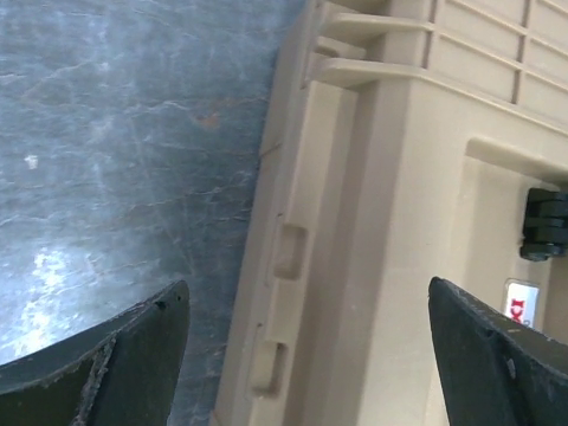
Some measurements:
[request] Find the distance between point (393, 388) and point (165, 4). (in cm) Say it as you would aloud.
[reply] thirty-three centimetres
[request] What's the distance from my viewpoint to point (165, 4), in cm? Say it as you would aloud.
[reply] thirty-seven centimetres
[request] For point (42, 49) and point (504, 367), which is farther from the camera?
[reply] point (42, 49)
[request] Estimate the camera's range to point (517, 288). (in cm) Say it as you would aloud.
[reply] twenty-two centimetres
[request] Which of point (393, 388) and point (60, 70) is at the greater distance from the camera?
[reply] point (60, 70)
